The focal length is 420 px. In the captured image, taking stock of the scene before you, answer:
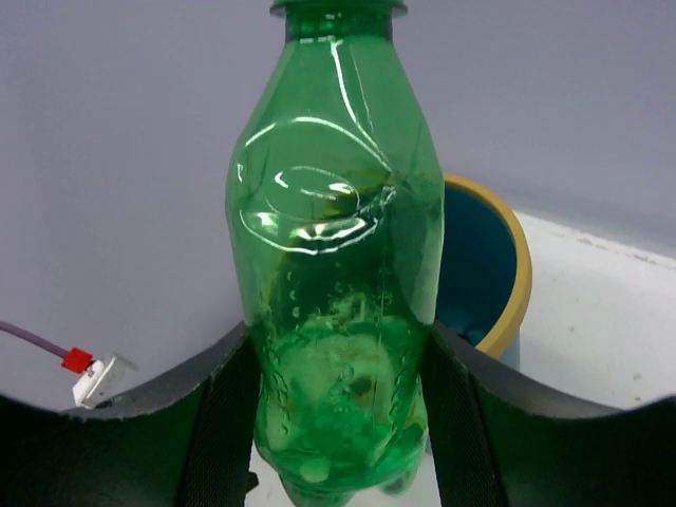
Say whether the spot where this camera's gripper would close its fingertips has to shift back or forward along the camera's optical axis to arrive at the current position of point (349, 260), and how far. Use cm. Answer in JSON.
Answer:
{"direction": "back", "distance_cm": 4.2}

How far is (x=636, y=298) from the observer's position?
549mm

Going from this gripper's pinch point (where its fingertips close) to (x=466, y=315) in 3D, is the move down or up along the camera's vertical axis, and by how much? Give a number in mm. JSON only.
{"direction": "down", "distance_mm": 58}

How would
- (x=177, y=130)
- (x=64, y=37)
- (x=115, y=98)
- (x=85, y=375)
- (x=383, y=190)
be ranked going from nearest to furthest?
1. (x=383, y=190)
2. (x=85, y=375)
3. (x=64, y=37)
4. (x=115, y=98)
5. (x=177, y=130)

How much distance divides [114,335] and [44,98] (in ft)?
1.189

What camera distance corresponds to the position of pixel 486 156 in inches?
27.54

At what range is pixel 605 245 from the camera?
0.612 m

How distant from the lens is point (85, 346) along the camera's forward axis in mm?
644

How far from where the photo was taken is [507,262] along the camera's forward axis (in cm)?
38.5

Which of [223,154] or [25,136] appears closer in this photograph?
[25,136]

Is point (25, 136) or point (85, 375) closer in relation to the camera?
point (85, 375)

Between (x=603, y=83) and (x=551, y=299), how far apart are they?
0.937 ft

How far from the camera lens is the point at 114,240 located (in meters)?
0.616

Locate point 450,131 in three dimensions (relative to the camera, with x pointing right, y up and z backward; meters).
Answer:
(0.178, 0.221, -0.711)

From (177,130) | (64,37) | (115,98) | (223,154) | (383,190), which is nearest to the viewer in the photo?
(383,190)

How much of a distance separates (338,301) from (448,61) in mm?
602

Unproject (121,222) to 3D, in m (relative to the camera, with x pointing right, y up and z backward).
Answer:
(-0.334, 0.056, -0.613)

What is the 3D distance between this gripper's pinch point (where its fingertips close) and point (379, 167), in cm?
6.0

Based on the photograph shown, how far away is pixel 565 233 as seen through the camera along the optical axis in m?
0.650

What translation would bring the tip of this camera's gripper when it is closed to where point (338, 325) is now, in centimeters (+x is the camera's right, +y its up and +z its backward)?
(-0.1, 0.0, 3.8)

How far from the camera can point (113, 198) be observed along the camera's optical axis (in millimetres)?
592

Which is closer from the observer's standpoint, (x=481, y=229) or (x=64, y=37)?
(x=481, y=229)

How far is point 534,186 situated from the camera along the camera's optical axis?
67.4cm

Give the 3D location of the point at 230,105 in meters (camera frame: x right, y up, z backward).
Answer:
(-0.185, 0.247, -0.660)

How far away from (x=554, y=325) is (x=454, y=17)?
0.437 m

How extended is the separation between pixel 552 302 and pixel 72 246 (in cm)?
68.5

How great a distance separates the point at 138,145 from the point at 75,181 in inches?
3.79
